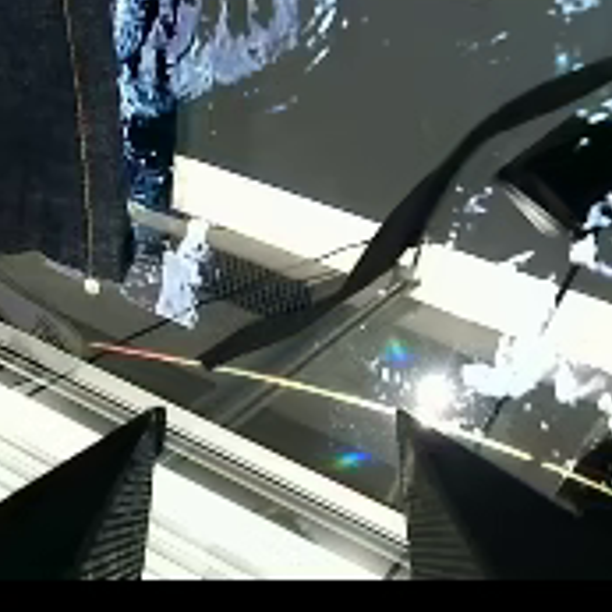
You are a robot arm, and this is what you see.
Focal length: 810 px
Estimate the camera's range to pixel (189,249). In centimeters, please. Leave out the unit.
30.8

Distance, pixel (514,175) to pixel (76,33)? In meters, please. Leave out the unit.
0.162

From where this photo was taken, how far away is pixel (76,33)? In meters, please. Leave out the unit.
0.290

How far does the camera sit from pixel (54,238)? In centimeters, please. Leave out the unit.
33.2

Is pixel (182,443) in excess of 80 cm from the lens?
No

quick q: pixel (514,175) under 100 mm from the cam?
No

